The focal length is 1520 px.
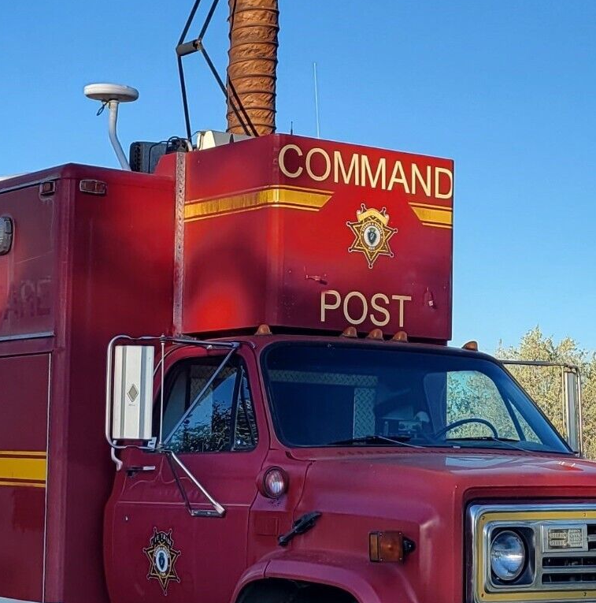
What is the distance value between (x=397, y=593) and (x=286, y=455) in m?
1.01

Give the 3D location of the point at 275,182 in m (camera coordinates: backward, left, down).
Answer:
(-7.20, 0.10, -0.56)

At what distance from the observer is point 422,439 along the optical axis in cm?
691

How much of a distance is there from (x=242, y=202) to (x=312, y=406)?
3.78 feet

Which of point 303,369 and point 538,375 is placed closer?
point 303,369

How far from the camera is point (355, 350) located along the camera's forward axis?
23.5 ft

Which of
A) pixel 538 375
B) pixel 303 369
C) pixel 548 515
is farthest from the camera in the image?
pixel 538 375

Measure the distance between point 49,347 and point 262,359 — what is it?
128 cm

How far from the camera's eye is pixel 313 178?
7347mm

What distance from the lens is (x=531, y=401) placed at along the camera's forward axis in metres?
7.59

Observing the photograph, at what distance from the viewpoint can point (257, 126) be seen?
13351 millimetres

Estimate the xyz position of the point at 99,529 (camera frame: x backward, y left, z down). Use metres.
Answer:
(-7.43, 0.97, 1.12)

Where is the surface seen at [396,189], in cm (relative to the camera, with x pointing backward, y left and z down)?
(-770, -49, -56)

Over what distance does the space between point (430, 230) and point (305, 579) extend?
2.44 meters

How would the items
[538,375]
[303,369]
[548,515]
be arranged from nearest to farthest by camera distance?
[548,515]
[303,369]
[538,375]

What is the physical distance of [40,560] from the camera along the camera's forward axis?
7403mm

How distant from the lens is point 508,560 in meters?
5.63

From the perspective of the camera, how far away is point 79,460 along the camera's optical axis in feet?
24.3

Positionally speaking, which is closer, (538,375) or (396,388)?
(396,388)

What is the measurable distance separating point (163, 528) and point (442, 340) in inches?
72.4

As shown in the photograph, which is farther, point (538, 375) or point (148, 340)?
point (538, 375)

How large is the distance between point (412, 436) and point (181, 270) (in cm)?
163

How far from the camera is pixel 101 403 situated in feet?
24.7
